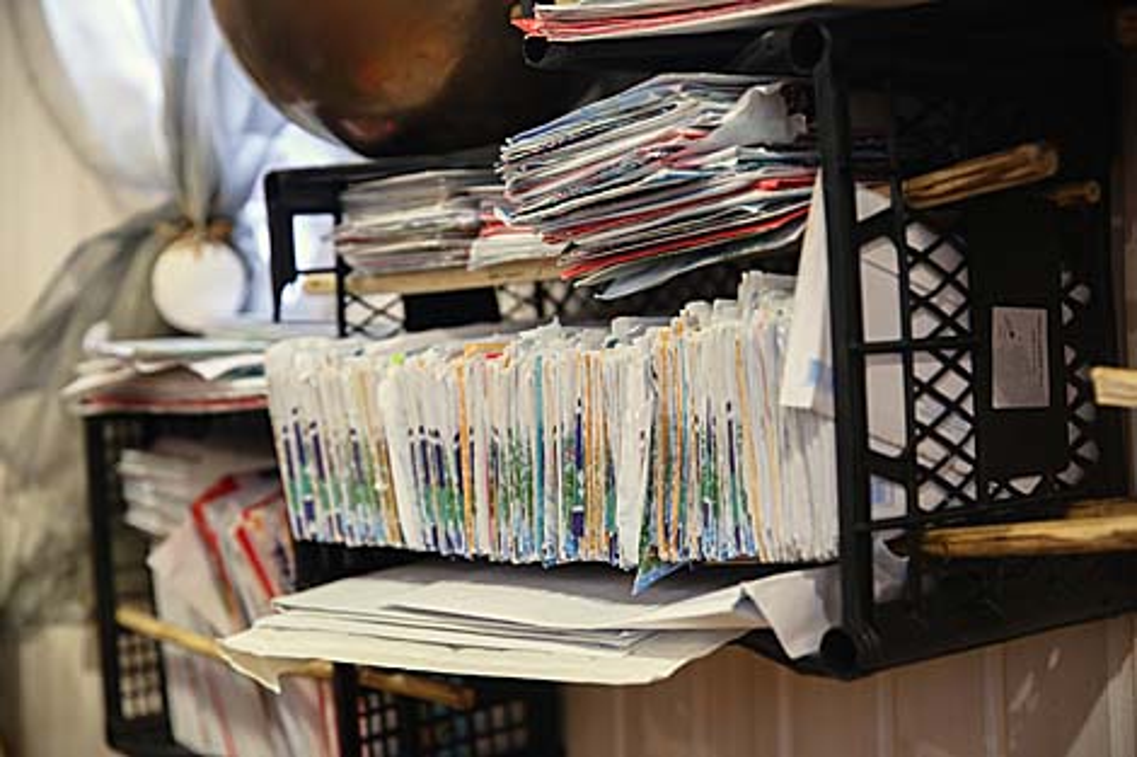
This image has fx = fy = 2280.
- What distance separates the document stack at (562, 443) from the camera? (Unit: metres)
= 1.25
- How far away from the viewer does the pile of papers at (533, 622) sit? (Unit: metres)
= 1.23
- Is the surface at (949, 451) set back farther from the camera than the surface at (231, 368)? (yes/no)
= No.
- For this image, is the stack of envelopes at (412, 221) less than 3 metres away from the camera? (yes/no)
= Yes.
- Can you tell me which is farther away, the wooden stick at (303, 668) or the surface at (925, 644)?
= wooden stick at (303, 668)
